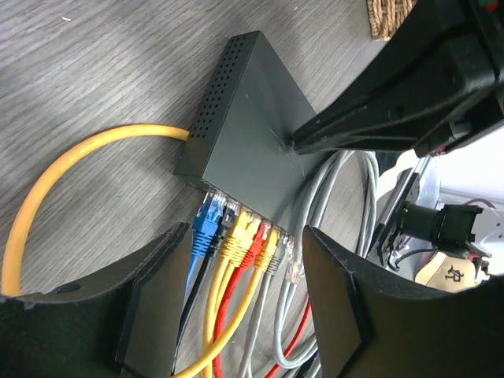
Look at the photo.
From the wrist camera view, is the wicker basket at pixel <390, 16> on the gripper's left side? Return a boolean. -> False
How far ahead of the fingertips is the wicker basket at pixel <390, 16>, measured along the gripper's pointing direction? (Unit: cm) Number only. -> 27.1
